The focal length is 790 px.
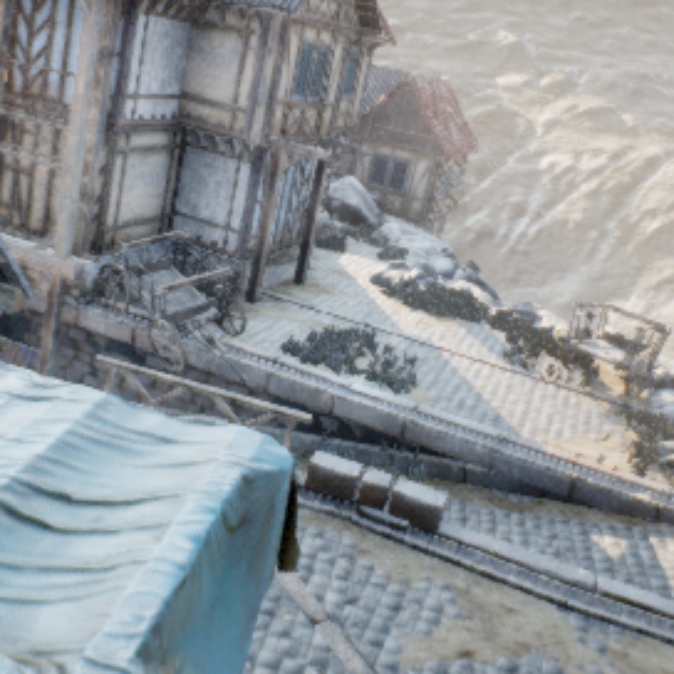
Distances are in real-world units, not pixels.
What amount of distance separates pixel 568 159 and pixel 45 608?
225 ft

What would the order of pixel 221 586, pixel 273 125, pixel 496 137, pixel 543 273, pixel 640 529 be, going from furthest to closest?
pixel 496 137, pixel 543 273, pixel 273 125, pixel 640 529, pixel 221 586

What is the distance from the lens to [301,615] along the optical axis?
9839 millimetres

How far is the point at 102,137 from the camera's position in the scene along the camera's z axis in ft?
54.2

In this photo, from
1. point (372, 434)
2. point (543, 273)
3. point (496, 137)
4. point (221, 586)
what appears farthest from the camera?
point (496, 137)

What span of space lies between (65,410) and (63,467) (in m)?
0.76

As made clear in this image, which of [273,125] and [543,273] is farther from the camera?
[543,273]

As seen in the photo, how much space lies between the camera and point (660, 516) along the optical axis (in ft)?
46.4

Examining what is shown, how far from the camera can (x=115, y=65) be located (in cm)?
1614

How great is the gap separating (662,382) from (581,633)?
34.2ft

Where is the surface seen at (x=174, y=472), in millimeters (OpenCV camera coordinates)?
(-1254, 998, 6335)

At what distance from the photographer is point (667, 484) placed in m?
15.1

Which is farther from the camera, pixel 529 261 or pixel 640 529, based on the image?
pixel 529 261

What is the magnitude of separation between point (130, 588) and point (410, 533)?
24.2 feet

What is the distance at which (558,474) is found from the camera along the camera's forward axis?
1454 cm

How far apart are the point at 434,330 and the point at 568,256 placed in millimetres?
39960

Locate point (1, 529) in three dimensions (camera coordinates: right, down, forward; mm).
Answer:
(-2151, 1189, 5298)

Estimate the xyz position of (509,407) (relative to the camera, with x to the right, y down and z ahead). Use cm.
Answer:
(359, 136, 1691)

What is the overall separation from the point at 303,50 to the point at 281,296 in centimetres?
623

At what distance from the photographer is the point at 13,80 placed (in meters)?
17.1

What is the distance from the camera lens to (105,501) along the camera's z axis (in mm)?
5859

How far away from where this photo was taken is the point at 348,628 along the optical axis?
983 centimetres

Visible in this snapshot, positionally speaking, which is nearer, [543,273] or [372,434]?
[372,434]
